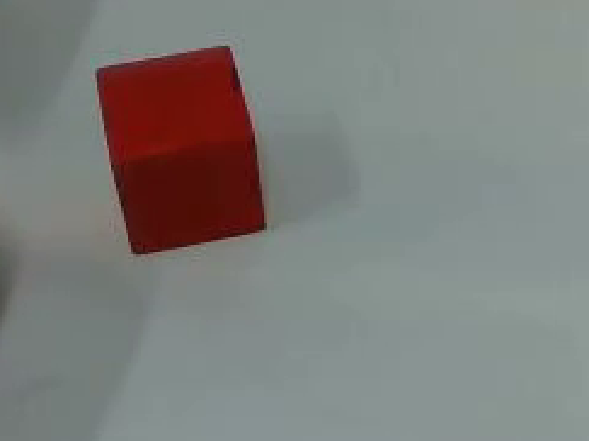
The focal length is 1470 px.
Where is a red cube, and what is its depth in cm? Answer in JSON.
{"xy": [175, 112], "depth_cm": 50.6}
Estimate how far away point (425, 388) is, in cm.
48.2
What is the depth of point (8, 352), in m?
0.502
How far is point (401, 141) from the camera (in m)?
0.560
